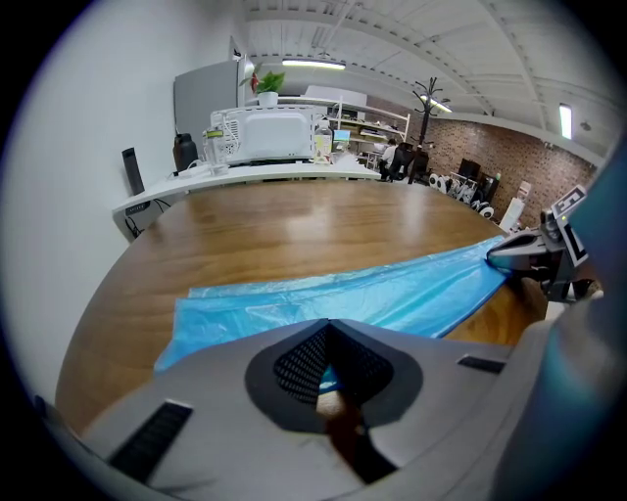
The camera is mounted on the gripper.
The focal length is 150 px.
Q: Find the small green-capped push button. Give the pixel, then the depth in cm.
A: Not visible.
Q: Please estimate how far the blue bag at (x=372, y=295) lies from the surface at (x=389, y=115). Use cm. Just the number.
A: 459.6
